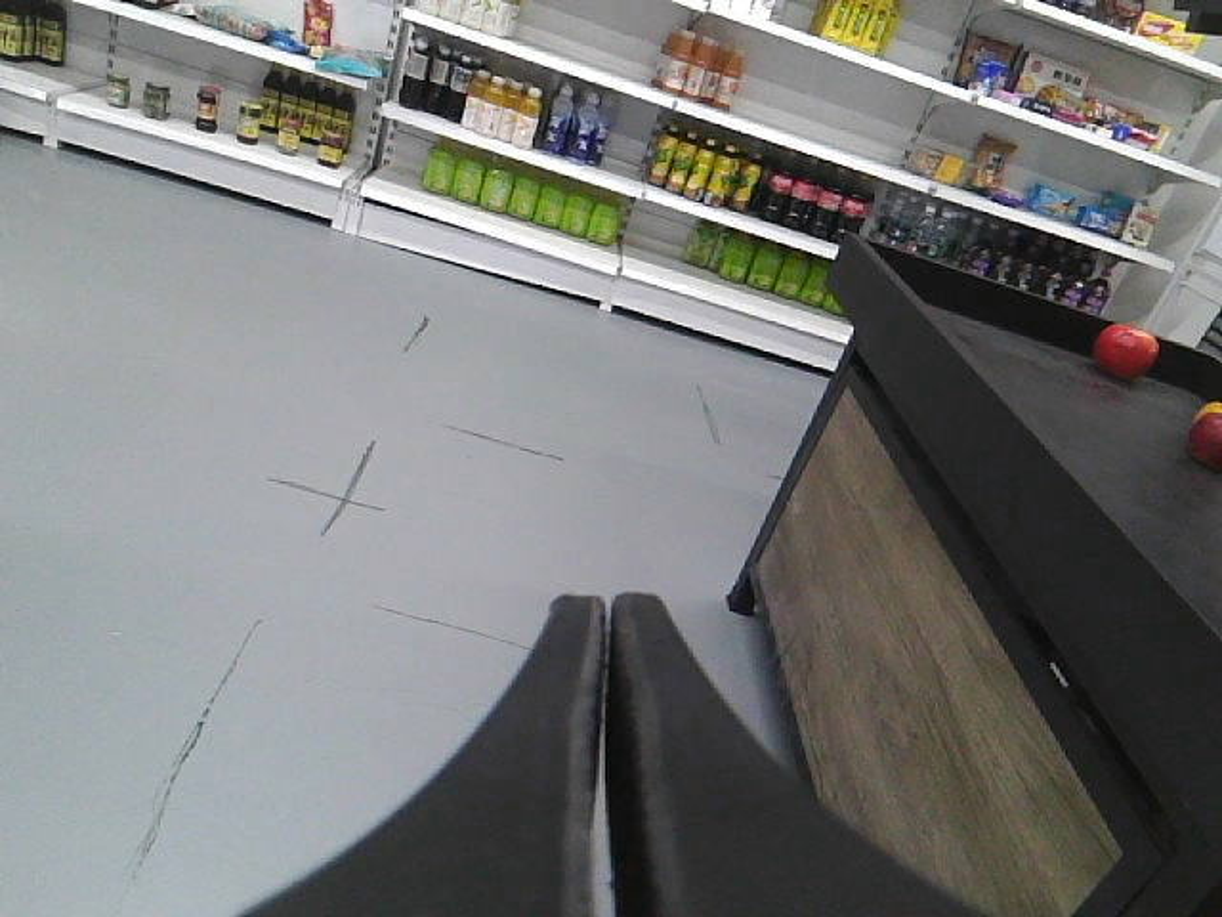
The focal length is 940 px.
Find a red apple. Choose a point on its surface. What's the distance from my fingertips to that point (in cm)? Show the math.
Where the fingertips would meet: pixel (608, 663), depth ≈ 12.0 cm
Red apple: pixel (1127, 352), depth ≈ 124.5 cm
Forward = object depth − fingertip depth = 124.5 − 12.0 = 112.5 cm
Right of the fingertips ≈ 67.9 cm
Down from the fingertips ≈ -12.9 cm
Straight-line distance = √(forward² + right² + down²) = √(112.5² + 67.9² + (-12.9)²) = 132.0 cm
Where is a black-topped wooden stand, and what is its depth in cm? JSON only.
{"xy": [982, 574], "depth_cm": 98.2}
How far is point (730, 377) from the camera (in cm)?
313.0
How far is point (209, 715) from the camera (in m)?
1.287
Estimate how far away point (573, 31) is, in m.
3.311
